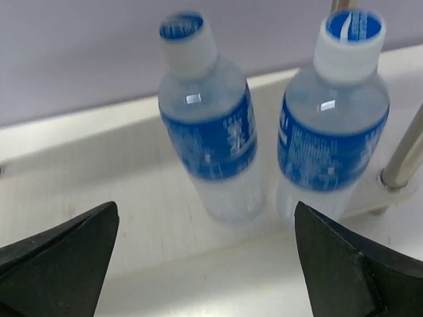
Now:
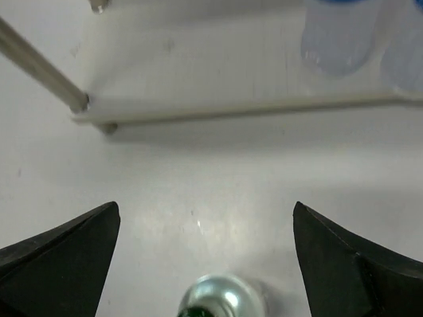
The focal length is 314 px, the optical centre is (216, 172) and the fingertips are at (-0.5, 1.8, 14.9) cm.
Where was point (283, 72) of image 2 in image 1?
[190, 226]
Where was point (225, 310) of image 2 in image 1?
out of view
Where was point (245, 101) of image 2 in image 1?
[156, 264]
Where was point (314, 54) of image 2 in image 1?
[215, 207]
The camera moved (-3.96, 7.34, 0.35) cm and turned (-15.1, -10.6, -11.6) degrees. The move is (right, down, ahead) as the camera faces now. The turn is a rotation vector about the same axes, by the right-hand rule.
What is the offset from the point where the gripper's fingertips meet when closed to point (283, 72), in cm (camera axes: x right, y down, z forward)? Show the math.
Match in image 1: (190, 226)
Lens distortion: small
Corrected for the turn = (190, 226) rotated by (15.1, 10.6, 11.6) degrees = (246, 143)
Parallax in y = 143 − 72 = 71 px
Pixels from centre = 143 − 172 = -29 px
Depth = (focal length × move down − pixels from centre × move ahead) ÷ parallax = (314 × 7.34 − (-29) × 0.35) ÷ 71 = (2304.76 − (-10.15)) ÷ 71 = 2314.91 ÷ 71 = 32.6 cm
Right of the camera ≈ 7.1 cm
Down from the camera ≈ -10.4 cm
Offset = (right, down, depth) − fingertips = (7.1, -10.4, 32.6) − (-0.5, 1.8, 14.9) = (7.6, -12.2, 17.7) cm
Would the fingertips close on that exact spot? no
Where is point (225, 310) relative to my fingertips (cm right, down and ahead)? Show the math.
Match in image 1: out of view, so can't triangulate
Estimated depth ≈ 19.2 cm
Right of the camera = (x − centre x) × depth ÷ focal length = (225 − 216) × 19.2 ÷ 314 = 0.6 cm
Down from the camera = (y − centre y) × depth ÷ focal length = (310 − 172) × 19.2 ÷ 314 = 8.4 cm
Offset = (right, down, depth) − fingertips = (0.6, 8.4, 19.2) − (-0.5, 1.8, 14.9) = (1.1, 6.6, 4.3) cm
Would the fingertips close on that exact spot? no
